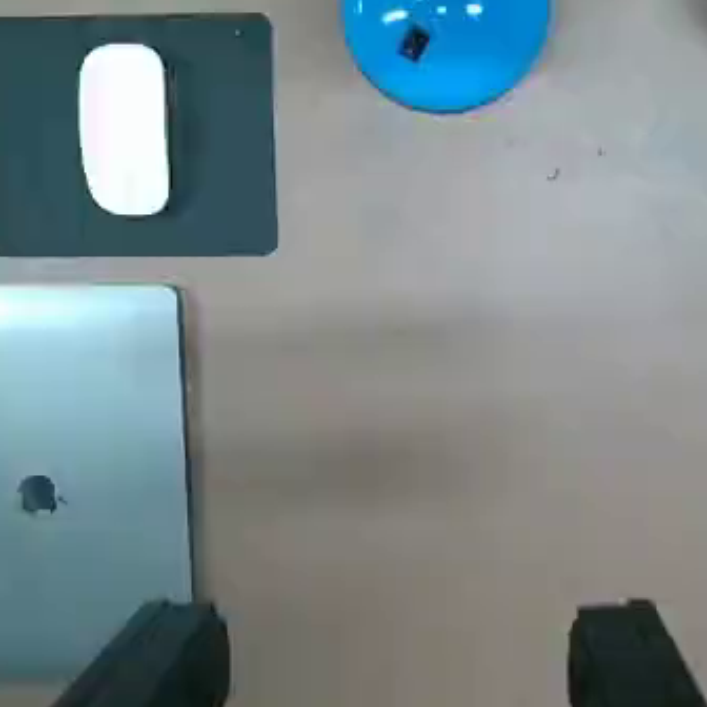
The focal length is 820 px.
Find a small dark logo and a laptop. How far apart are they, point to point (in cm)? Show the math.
Small dark logo: at (36, 493), depth ~ 59.4 cm
Laptop: at (41, 394), depth ~ 58.3 cm
Gap in the image plane ~ 7.4 cm
Depth gap = 59.4 - 58.3 = 1.1 cm
Straight-line distance = sqrt(gap in the image plane**2 + depth gap**2) = sqrt(7.4**2 + 1.1**2) = 7.5 cm
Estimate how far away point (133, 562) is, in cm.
59.8
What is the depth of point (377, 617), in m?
0.60
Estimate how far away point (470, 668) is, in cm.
60.1
